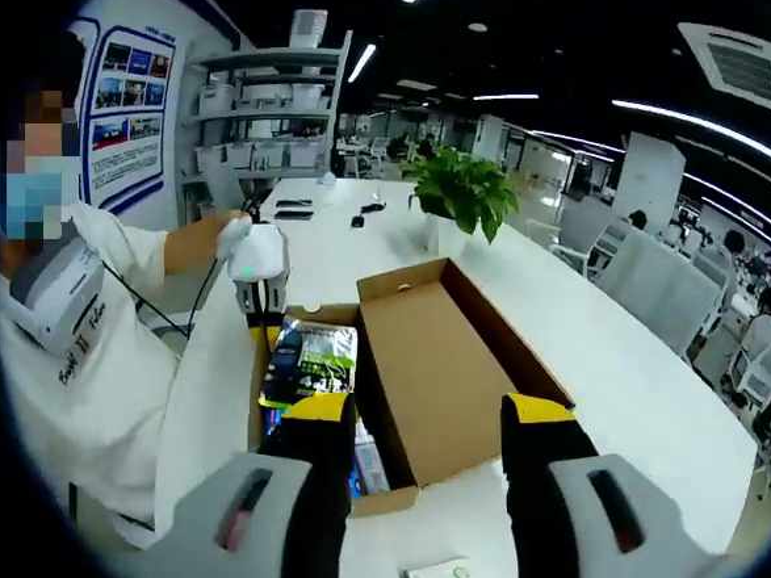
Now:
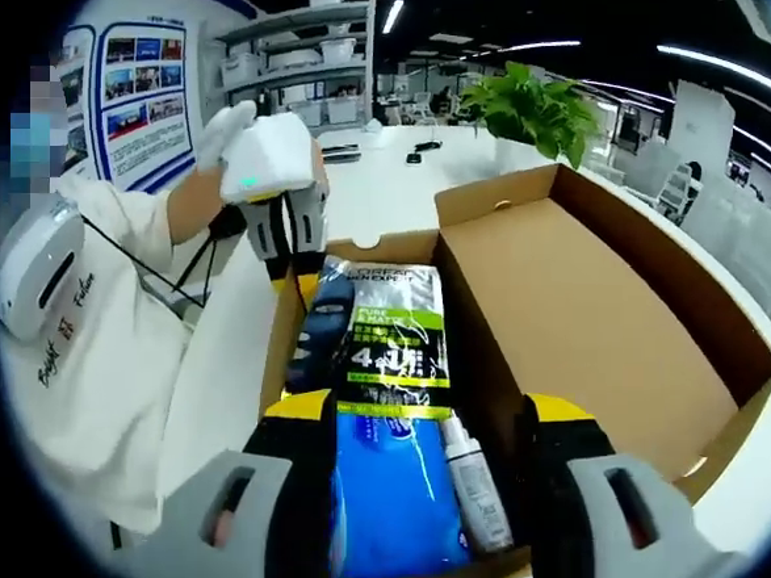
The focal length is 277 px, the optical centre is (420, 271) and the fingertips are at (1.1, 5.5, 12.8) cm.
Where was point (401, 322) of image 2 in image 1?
[329, 362]
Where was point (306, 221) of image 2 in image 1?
[275, 292]
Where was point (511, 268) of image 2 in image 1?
[398, 334]
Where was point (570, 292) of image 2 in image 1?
[432, 352]
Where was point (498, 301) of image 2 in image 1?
[390, 356]
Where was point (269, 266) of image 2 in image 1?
[248, 317]
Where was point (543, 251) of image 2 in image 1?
[422, 324]
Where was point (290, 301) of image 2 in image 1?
[262, 344]
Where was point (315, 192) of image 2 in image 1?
[282, 275]
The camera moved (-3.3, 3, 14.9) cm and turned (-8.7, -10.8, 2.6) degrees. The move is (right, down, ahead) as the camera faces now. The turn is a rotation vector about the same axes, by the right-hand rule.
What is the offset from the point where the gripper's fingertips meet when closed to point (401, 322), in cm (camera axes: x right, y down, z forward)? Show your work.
In image 1: (329, 362)
Lens distortion: too large to triangulate
Depth: about 22.6 cm
Right of the camera = (x - centre x) * depth / focal length = (401 - 420) * 22.6 / 277 = -1.6 cm
Down from the camera = (y - centre y) * depth / focal length = (322 - 271) * 22.6 / 277 = 4.2 cm
Offset = (right, down, depth) - fingertips = (-1.6, 4.2, 22.6) - (1.1, 5.5, 12.8) = (-2.7, -1.3, 9.8) cm
Is that point where the fingertips would close? no
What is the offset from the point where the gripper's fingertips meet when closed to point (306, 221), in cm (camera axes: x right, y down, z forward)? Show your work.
In image 1: (275, 292)
Lens distortion: too large to triangulate
Depth: about 22.8 cm
Right of the camera: about -10.1 cm
Down from the camera: about -4.5 cm
Offset = (right, down, depth) - fingertips = (-10.1, -4.5, 22.8) - (1.1, 5.5, 12.8) = (-11.2, -10.0, 10.0) cm
Is that point where the fingertips would close? no
